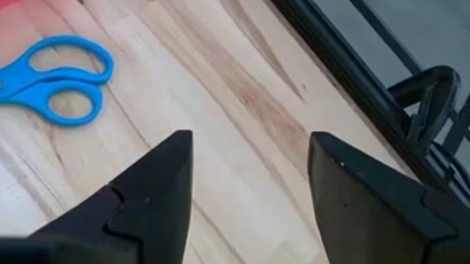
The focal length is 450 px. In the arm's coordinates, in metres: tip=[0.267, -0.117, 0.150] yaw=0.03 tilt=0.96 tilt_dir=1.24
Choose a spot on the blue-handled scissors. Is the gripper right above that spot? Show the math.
Blue-handled scissors: pixel (21, 85)
Where the gripper would land: (93, 243)
Gap right in the image ≈ -0.054 m
Gap up in the image ≈ 0.081 m
Image right, in the arm's axes = (cos(yaw), sin(yaw)) = (cos(0.03), sin(0.03)) = (1.000, 0.030)
Image up, in the arm's axes = (-sin(yaw), cos(yaw)) = (-0.030, 1.000)
Move = gap right * image right + gap up * image up = -0.054 * (1.000, 0.030) + 0.081 * (-0.030, 1.000) = (-0.056, 0.079) m
Target = tip + move = (0.267, -0.117) + (-0.056, 0.079) = (0.211, -0.038) m
Distance to move = sqrt((-0.056)^2 + 0.079^2) = 0.097 m
Lined up (within 0.02 m)? 0.097 >= 0.02, so no
